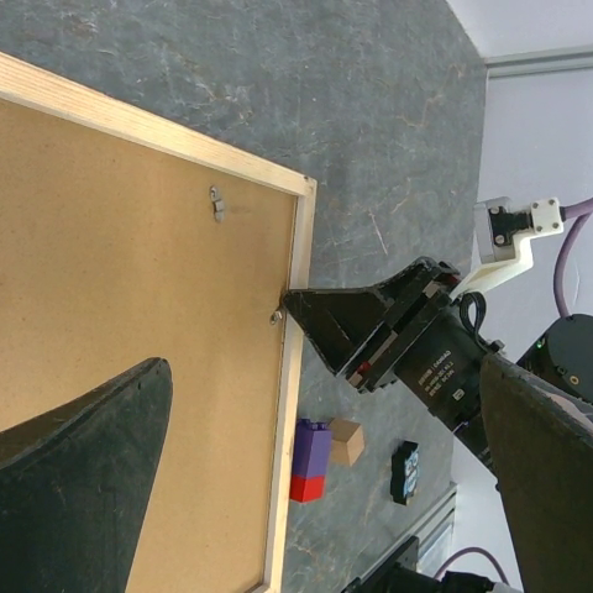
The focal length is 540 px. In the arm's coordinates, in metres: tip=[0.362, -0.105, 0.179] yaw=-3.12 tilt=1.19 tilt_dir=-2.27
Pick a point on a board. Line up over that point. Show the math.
Board: at (21, 260)
Spot straight below the gripper: (3, 320)
Error right in the picture ≈ 0.009 m
Error up in the picture ≈ 0.027 m
Picture right, in the arm's axes = (cos(yaw), sin(yaw)) = (cos(-3.12), sin(-3.12)) = (-1.000, -0.022)
Picture up, in the arm's axes = (-sin(yaw), cos(yaw)) = (0.022, -1.000)
Move = error right × picture right + error up × picture up = 0.009 × (-1.000, -0.022) + 0.027 × (0.022, -1.000) = (-0.008, -0.027) m
Goal = tip + move = (0.362, -0.105) + (-0.008, -0.027) = (0.354, -0.132) m
Length of the move = √((-0.008)² + (-0.027)²) = 0.028 m
Lined up already (within 0.02 m)? 0.028 ≥ 0.02, so no
